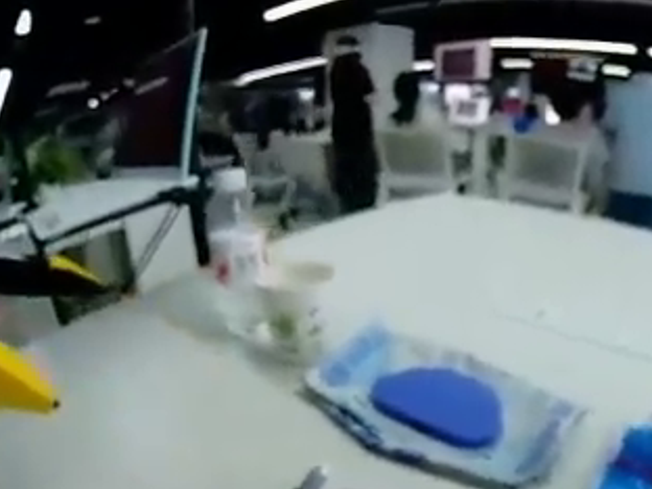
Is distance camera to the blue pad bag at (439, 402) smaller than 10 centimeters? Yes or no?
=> No
